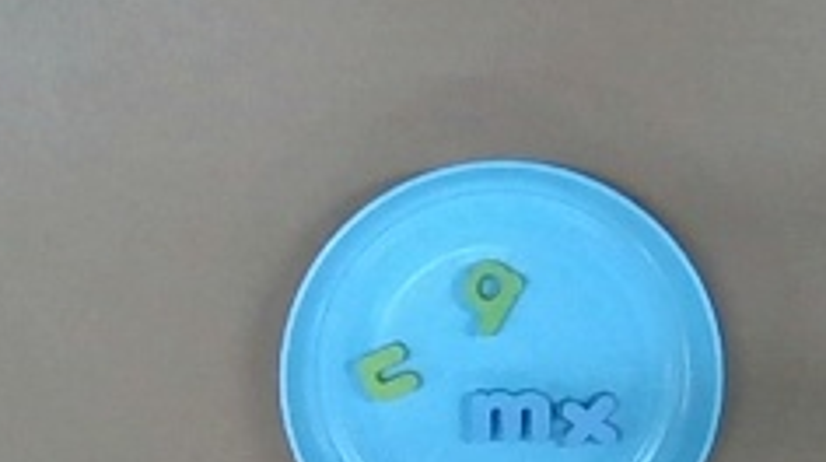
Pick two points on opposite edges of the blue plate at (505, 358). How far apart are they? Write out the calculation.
True size ≈ 20.0 cm
Edges: (281, 378), (722, 378)
Apparent size = 722 - 281 = 441 px
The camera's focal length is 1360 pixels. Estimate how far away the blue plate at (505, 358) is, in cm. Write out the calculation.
Distance = focal length * true size / apparent size = 1360 * 20.0 / 441 = 61.7 cm
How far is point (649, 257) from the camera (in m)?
0.615
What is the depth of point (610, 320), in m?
0.630
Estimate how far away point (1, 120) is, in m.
0.627
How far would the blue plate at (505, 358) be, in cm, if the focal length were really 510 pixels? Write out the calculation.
Distance = focal length * true size / apparent size = 510 * 20.0 / 441 = 23.1 cm
